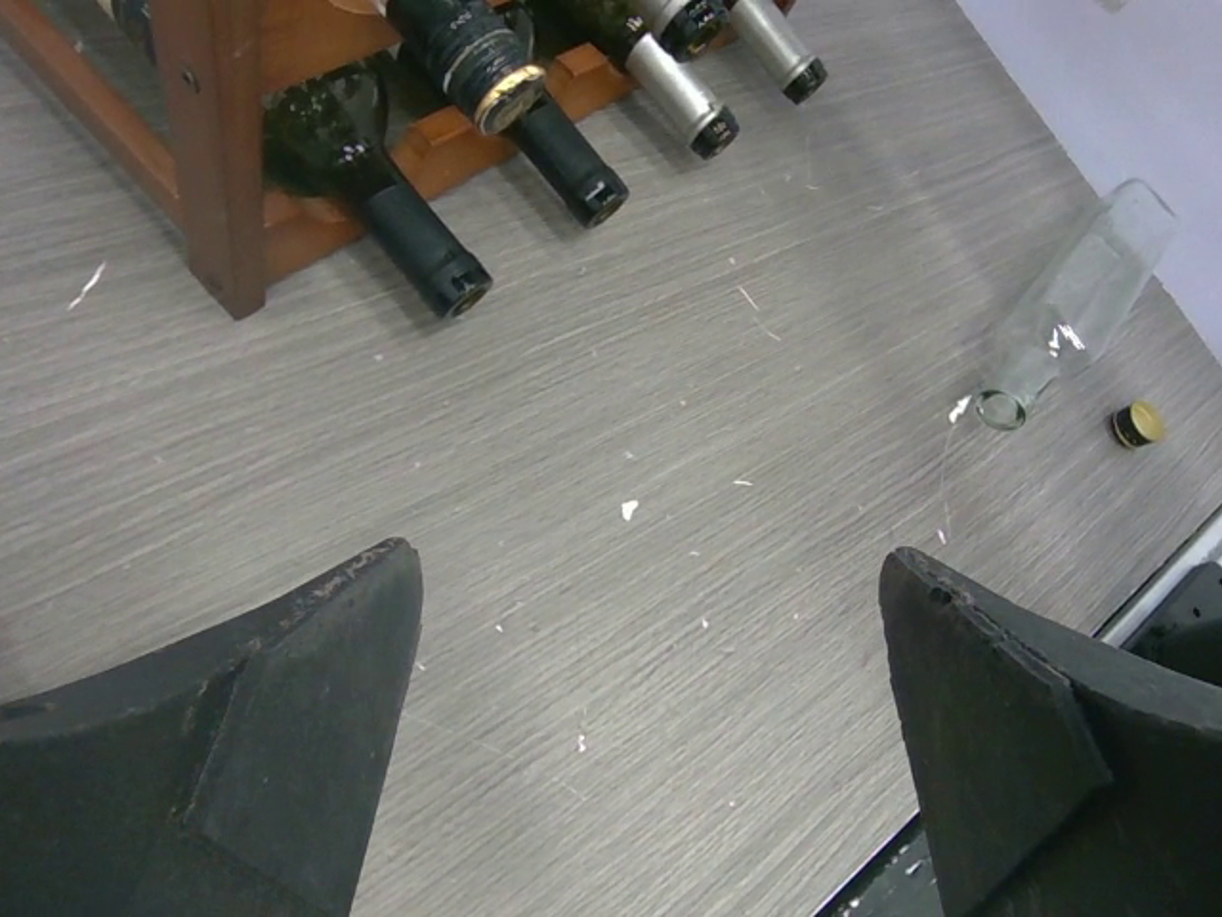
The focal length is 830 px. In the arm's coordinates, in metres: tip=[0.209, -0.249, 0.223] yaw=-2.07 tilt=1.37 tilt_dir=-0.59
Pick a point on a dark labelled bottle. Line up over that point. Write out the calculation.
Dark labelled bottle: pixel (468, 48)
Going straight down, the gripper lands at: (447, 735)
Error right in the picture ~ -0.043 m (as if seen from straight overhead; perspective puts the point's pixel right of the landing spot)
Error up in the picture ~ 0.175 m
Picture right, in the arm's axes = (cos(yaw), sin(yaw)) = (cos(-2.07), sin(-2.07)) = (-0.479, -0.878)
Picture up, in the arm's axes = (-sin(yaw), cos(yaw)) = (0.878, -0.479)
Move = error right * picture right + error up * picture up = -0.043 * (-0.479, -0.878) + 0.175 * (0.878, -0.479) = (0.174, -0.046) m
New position = tip + move = (0.209, -0.249) + (0.174, -0.046) = (0.383, -0.295) m
Length of the move = sqrt(0.174**2 + (-0.046)**2) = 0.180 m
Lined up before the move (within 0.02 m)? 0.180 >= 0.02, so no
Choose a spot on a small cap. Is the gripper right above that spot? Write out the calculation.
Small cap: pixel (806, 85)
Going straight down, the gripper lands at: (447, 735)
Error right in the picture ~ 0.164 m
Error up in the picture ~ 0.387 m
Picture right, in the arm's axes = (cos(yaw), sin(yaw)) = (cos(-2.07), sin(-2.07)) = (-0.479, -0.878)
Picture up, in the arm's axes = (-sin(yaw), cos(yaw)) = (0.878, -0.479)
Move = error right * picture right + error up * picture up = 0.164 * (-0.479, -0.878) + 0.387 * (0.878, -0.479) = (0.261, -0.329) m
New position = tip + move = (0.209, -0.249) + (0.261, -0.329) = (0.470, -0.578) m
Length of the move = sqrt(0.261**2 + (-0.329)**2) = 0.420 m
Lined up (within 0.02 m)? 0.420 >= 0.02, so no
